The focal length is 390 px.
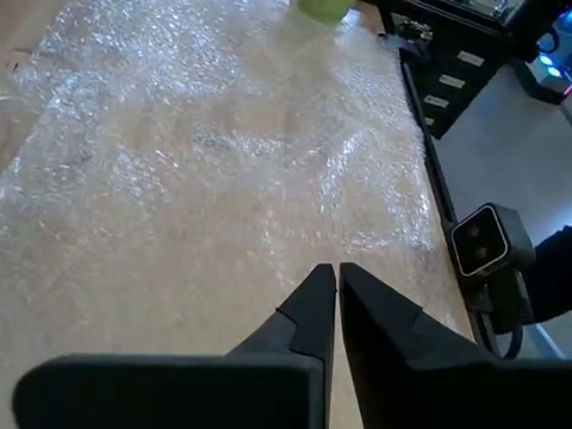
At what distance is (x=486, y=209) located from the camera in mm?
266

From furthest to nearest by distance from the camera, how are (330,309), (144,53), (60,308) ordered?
(144,53), (60,308), (330,309)

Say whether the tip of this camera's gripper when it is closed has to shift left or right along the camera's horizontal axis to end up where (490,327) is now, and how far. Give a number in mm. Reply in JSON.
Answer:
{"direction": "right", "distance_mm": 128}

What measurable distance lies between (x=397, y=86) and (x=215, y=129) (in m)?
0.232

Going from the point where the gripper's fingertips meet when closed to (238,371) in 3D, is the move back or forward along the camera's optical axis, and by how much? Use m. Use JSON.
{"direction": "back", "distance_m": 0.073}

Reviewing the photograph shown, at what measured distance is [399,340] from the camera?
64 mm

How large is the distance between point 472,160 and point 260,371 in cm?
168.5

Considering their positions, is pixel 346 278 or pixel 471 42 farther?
pixel 471 42

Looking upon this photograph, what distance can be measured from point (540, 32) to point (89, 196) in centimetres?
63.9

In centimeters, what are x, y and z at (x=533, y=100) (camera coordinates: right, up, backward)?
(132.3, 60.9, -203.4)

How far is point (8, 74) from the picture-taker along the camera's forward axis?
0.271 m

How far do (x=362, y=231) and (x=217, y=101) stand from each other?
0.159m

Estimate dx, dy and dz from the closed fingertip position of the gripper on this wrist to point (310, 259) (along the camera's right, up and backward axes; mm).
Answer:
(5, -9, -148)

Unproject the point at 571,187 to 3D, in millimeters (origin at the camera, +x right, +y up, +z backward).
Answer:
(1241, 117, -1644)

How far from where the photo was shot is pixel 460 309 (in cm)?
27.1

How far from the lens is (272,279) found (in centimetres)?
23.9

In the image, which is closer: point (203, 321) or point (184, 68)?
point (203, 321)

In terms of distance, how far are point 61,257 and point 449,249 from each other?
26.4 centimetres

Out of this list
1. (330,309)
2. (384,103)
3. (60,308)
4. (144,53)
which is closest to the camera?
(330,309)

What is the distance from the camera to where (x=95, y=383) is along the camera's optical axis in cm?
3.7

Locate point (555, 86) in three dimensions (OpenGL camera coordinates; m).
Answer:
(1.429, 0.678, -2.008)

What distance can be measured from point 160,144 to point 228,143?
50 mm

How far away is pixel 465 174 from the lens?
57.40 inches

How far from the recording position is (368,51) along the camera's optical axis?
0.454 m

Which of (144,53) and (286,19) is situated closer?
(144,53)

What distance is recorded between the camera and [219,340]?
0.685 ft

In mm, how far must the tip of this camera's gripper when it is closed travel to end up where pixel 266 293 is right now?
129
